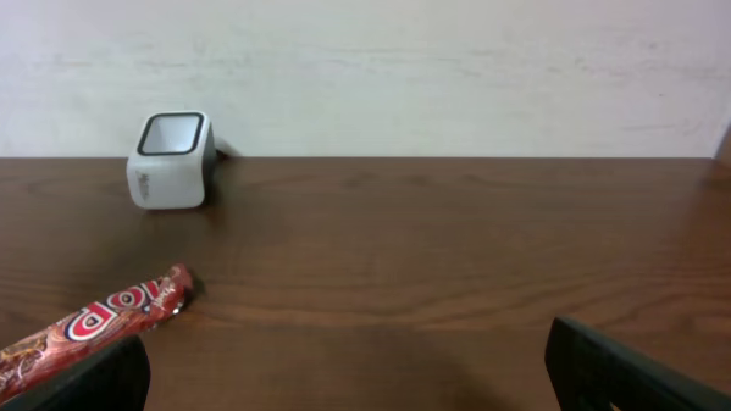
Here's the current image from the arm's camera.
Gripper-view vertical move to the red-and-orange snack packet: down
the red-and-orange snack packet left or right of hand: left
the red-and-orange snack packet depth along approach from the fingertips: 0.128 metres
